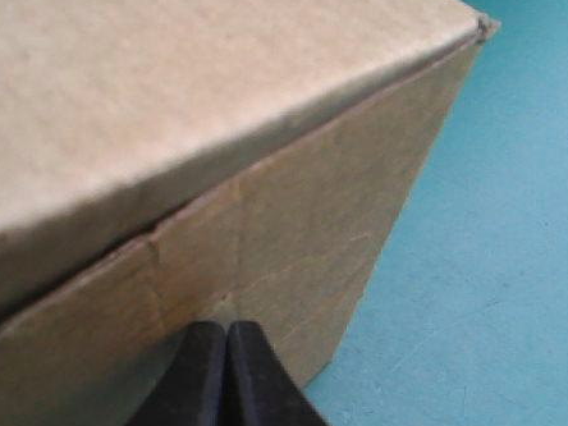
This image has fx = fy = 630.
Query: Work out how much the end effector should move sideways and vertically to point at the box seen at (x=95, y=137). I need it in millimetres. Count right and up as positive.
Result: (-17, 52)
